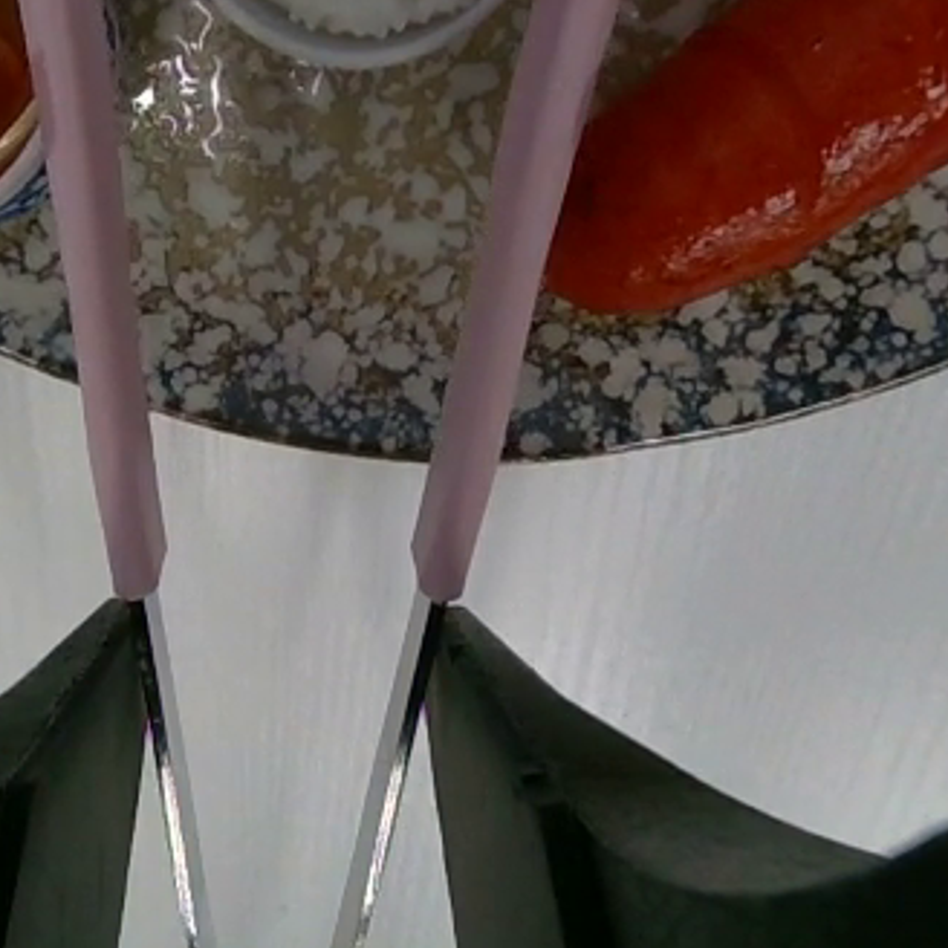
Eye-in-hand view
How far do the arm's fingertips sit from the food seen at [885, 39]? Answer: 3.8 inches
